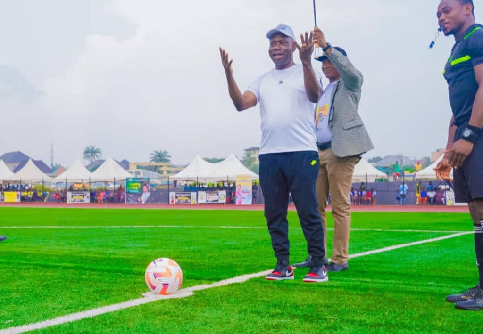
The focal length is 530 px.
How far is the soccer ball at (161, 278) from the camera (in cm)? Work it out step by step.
Opposite edges: (144, 276), (182, 276)
Actual size ~ 28.0 cm
Size in the image = 182 - 144 = 38 px
Depth = focal length * actual size / size in the image = 530 * 28.0 / 38 = 390.5 cm
